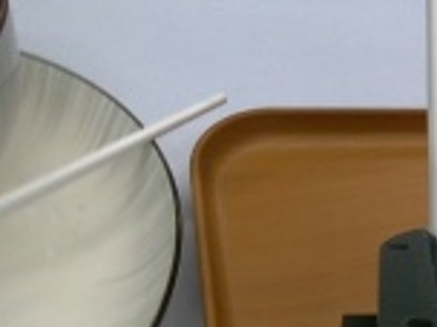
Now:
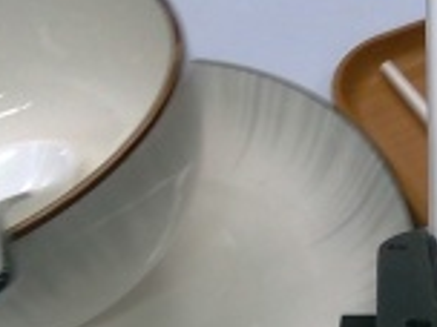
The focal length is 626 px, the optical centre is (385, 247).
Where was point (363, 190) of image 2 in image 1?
[154, 250]
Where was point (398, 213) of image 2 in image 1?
[162, 284]
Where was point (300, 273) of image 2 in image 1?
[61, 309]
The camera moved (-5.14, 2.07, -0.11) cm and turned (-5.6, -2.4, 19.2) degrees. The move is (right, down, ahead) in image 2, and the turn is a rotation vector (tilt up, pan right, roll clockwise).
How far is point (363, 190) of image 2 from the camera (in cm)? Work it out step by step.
Match in image 1: (154, 250)
Lens distortion: small
Without the rotation = (154, 250) rotated by (5.6, 2.4, -19.2) degrees = (187, 261)
Shift in x = 187 - 363 = -176 px
Pixels from centre = 187 - 385 = -198 px
Depth = (focal length * move right - pixels from centre * move ahead) / shift = (626 * (-5.14) - (-198) * (-0.11)) / (-176) = (-3217.64 - 21.78) / (-176) = -3239.42 / (-176) = 18.4 cm
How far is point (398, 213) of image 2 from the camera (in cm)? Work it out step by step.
Match in image 1: (162, 284)
Lens distortion: small
Without the rotation = (162, 284) rotated by (5.6, 2.4, -19.2) degrees = (206, 289)
Shift in x = 206 - 398 = -192 px
Pixels from centre = 206 - 385 = -179 px
Depth = (focal length * move right - pixels from centre * move ahead) / shift = (626 * (-5.14) - (-179) * (-0.11)) / (-192) = (-3217.64 - 19.69) / (-192) = -3237.33 / (-192) = 16.9 cm
